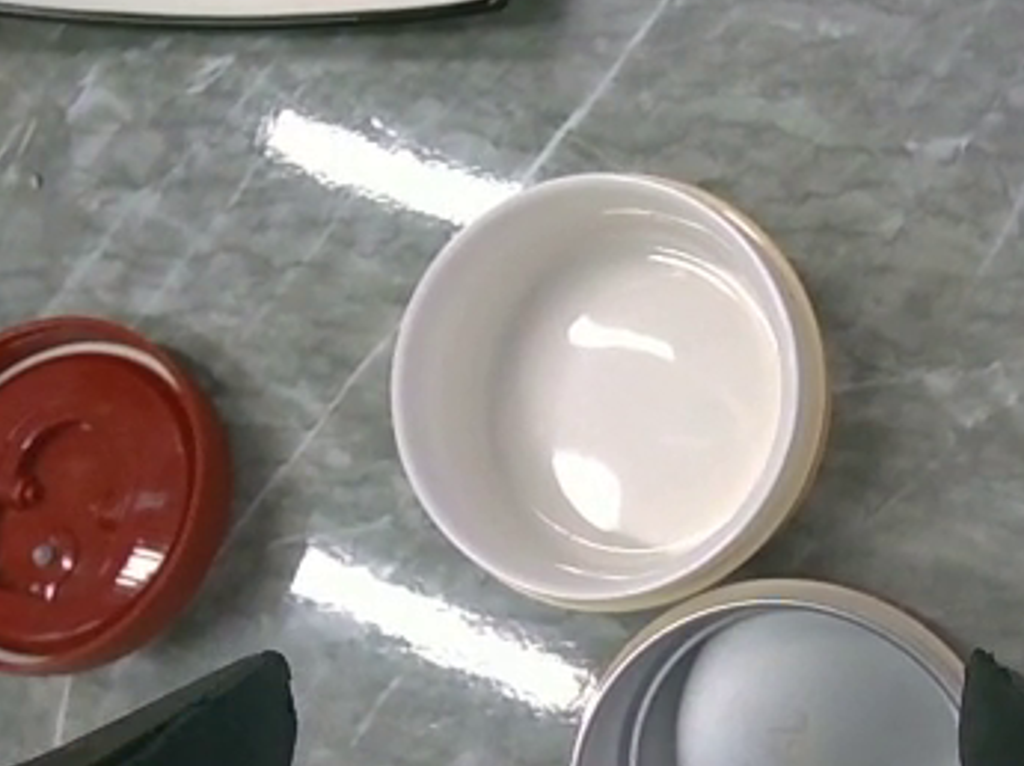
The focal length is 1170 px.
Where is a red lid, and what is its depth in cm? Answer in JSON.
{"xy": [54, 494], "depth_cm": 38.3}
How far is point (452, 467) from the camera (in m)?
0.325
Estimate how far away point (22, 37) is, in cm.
40.3
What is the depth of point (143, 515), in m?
0.372
